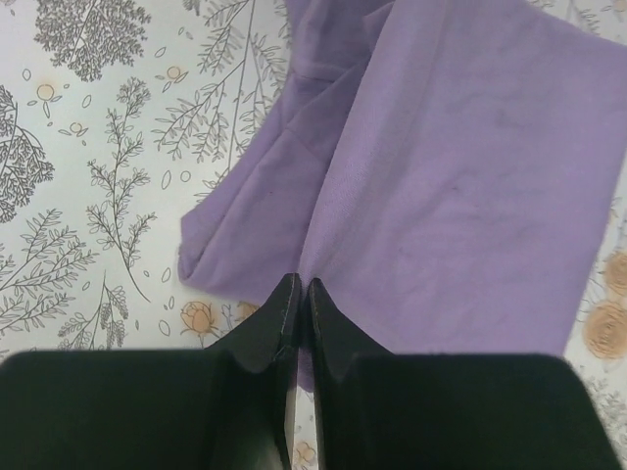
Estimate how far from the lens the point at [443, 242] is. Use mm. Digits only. 236
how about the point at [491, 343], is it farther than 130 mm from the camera Yep
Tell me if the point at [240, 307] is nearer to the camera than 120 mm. Nope
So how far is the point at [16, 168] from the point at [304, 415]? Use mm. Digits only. 220
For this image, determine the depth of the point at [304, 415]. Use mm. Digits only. 234
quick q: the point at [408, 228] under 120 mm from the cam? Nope
